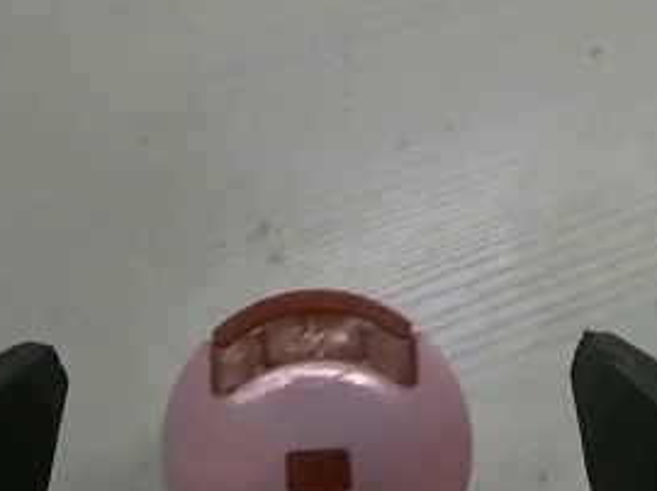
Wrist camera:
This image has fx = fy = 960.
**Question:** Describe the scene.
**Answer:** A glossy, round pink object with a curved reddish-brown section and a small reddish-brown square sits on a pale, wood-grained surface. It is partly cut off by the bottom of the picture, with a dark gripper finger on either side. The surface has a few small specks and is otherwise empty.

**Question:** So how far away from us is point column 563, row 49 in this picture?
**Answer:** 26.7cm

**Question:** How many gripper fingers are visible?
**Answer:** Two

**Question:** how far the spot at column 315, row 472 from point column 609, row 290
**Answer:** 13.8cm

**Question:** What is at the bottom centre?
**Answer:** A round pink object with reddish-brown parts

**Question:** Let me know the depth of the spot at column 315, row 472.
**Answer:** 14.0cm

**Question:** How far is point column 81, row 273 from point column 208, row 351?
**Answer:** 11.9cm

